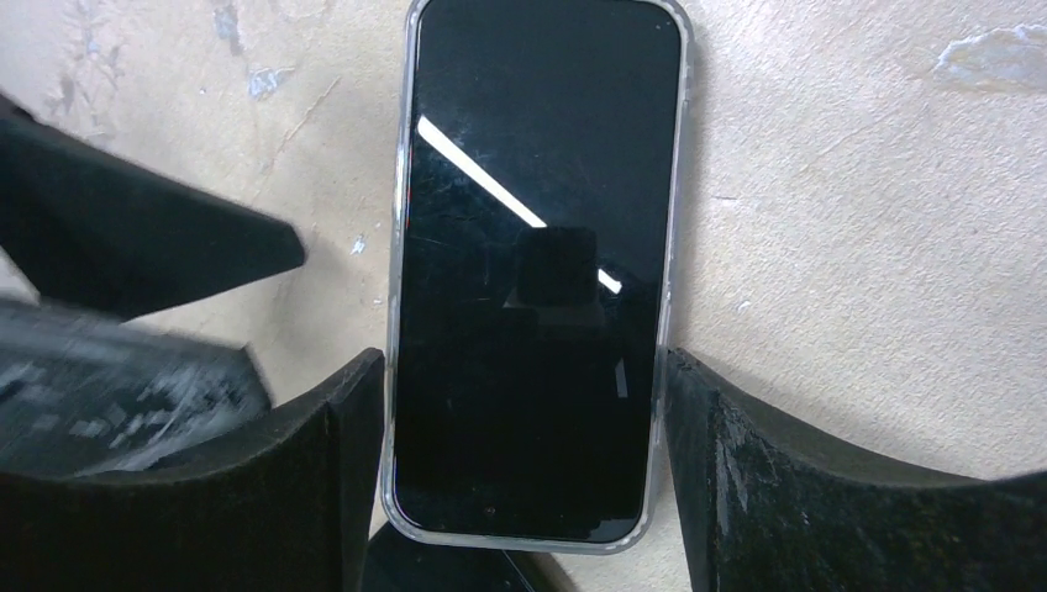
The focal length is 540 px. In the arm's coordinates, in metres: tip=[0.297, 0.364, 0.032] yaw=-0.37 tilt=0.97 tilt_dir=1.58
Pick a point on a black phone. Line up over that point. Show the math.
Black phone: pixel (537, 247)
Where the gripper would land: (527, 359)
Error right in the picture ≈ 0.007 m
Error up in the picture ≈ 0.031 m
Picture right, in the arm's axes = (cos(yaw), sin(yaw)) = (cos(-0.37), sin(-0.37)) = (0.932, -0.362)
Picture up, in the arm's axes = (-sin(yaw), cos(yaw)) = (0.362, 0.932)
Move = error right * picture right + error up * picture up = 0.007 * (0.932, -0.362) + 0.031 * (0.362, 0.932) = (0.018, 0.026) m
New position = tip + move = (0.297, 0.364) + (0.018, 0.026) = (0.315, 0.390) m
Length of the move = sqrt(0.018^2 + 0.026^2) = 0.032 m
Lined up before the move (within 0.02 m)? 0.032 >= 0.02, so no
